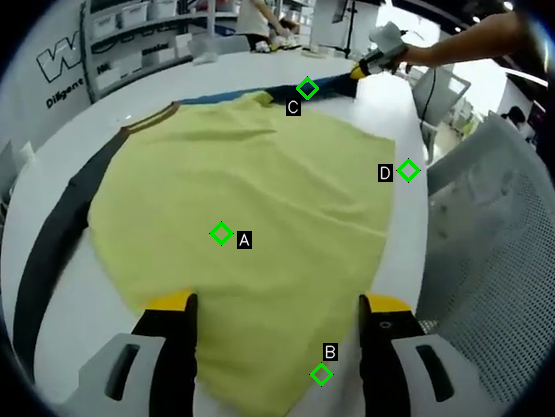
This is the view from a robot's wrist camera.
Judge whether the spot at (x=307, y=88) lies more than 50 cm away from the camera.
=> No
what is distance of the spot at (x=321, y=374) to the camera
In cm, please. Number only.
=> 8.8
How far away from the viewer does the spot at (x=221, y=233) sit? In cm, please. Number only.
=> 14.9
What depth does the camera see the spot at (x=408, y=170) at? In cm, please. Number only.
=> 22.6
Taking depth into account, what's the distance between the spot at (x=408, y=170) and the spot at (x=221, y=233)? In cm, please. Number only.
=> 24.9
